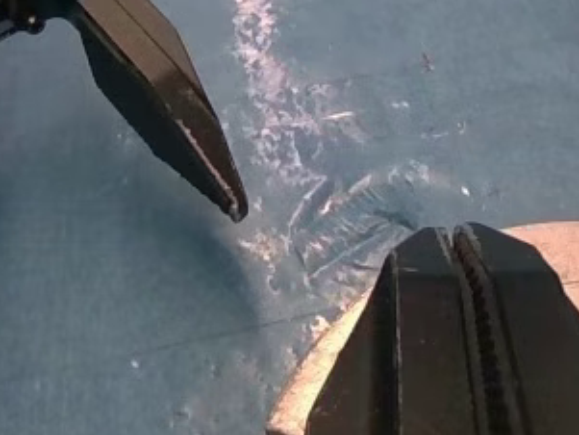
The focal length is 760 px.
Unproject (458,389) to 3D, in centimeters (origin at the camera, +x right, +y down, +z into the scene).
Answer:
(1.5, 1.5, 6.7)

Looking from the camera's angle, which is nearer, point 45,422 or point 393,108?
point 45,422

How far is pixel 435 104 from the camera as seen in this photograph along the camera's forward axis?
189 mm

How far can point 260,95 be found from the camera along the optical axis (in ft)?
0.649

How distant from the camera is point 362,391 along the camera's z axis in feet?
0.228

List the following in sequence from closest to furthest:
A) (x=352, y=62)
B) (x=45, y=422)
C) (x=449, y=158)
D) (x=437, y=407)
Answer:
(x=437, y=407), (x=45, y=422), (x=449, y=158), (x=352, y=62)

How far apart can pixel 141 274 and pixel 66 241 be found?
0.021 metres

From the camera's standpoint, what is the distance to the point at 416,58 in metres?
0.200

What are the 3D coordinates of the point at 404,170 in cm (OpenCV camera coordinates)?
(2.7, -1.1, 17.7)

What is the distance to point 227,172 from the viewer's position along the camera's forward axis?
0.148 meters

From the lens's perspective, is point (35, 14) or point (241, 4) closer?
point (35, 14)

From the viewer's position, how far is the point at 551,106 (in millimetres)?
182

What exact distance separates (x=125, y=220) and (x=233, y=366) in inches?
1.86

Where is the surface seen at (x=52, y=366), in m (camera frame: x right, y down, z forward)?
(-0.047, 0.030, 0.160)

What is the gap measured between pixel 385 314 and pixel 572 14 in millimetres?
156

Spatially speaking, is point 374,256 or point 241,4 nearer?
point 374,256

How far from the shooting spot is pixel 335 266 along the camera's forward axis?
0.537 feet

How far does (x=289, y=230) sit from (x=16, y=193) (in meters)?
0.069

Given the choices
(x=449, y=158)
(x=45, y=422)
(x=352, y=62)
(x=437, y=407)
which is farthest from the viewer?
(x=352, y=62)

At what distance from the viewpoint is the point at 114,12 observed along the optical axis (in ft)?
0.512

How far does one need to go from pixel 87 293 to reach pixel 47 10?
0.062 m

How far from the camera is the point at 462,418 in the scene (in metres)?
0.065
